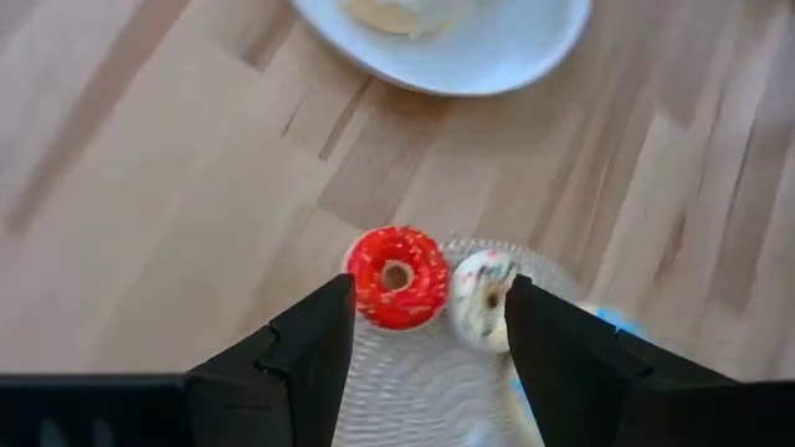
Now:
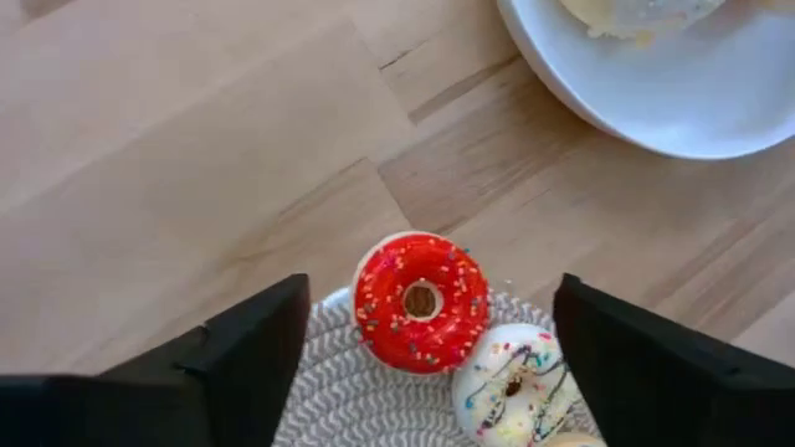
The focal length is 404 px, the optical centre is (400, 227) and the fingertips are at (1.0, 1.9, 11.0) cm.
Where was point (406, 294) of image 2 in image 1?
[384, 277]
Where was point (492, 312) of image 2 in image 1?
[451, 258]
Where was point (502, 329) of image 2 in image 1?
[462, 265]
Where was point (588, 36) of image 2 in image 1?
[411, 40]
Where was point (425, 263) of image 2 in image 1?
[384, 249]
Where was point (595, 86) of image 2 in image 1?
[433, 70]
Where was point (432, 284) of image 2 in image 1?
[397, 261]
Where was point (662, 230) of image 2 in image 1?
[536, 139]
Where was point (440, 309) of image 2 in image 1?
[412, 274]
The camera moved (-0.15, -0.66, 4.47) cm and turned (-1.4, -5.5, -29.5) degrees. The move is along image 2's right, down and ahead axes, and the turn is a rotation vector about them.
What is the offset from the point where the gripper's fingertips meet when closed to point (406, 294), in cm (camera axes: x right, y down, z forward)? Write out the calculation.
Match in image 1: (384, 277)
Lens distortion: small
Corrected for the turn = (384, 277) rotated by (1.4, 5.5, 29.5) degrees = (401, 263)
Parallax in y = 263 - 294 = -31 px
Pixels from centre = 263 - 227 = 36 px
Depth = (focal length * move down - pixels from centre * move ahead) / parallax = (404 * (-0.66) - 36 * 4.47) / (-31) = (-266.64 - 160.92) / (-31) = -427.56 / (-31) = 13.8 cm
Right of the camera = (x - centre x) * depth / focal length = (406 - 400) * 13.8 / 404 = 0.2 cm
Down from the camera = (y - centre y) * depth / focal length = (294 - 227) * 13.8 / 404 = 2.3 cm
Offset = (right, down, depth) - fingertips = (0.2, 2.3, 13.8) - (1.0, 1.9, 11.0) = (-0.8, 0.4, 2.8) cm
Between the fingers? no
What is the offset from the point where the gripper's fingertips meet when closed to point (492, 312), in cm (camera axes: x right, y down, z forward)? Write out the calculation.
Match in image 1: (451, 258)
Lens distortion: small
Corrected for the turn = (451, 258) rotated by (1.4, 5.5, 29.5) degrees = (469, 280)
Parallax in y = 280 - 312 = -32 px
Pixels from centre = 280 - 227 = 53 px
Depth = (focal length * move down - pixels from centre * move ahead) / parallax = (404 * (-0.66) - 53 * 4.47) / (-32) = (-266.64 - 236.91) / (-32) = -503.55 / (-32) = 15.7 cm
Right of the camera = (x - centre x) * depth / focal length = (492 - 400) * 15.7 / 404 = 3.6 cm
Down from the camera = (y - centre y) * depth / focal length = (312 - 227) * 15.7 / 404 = 3.3 cm
Offset = (right, down, depth) - fingertips = (3.6, 3.3, 15.7) - (1.0, 1.9, 11.0) = (2.6, 1.4, 4.7) cm
Between the fingers? no
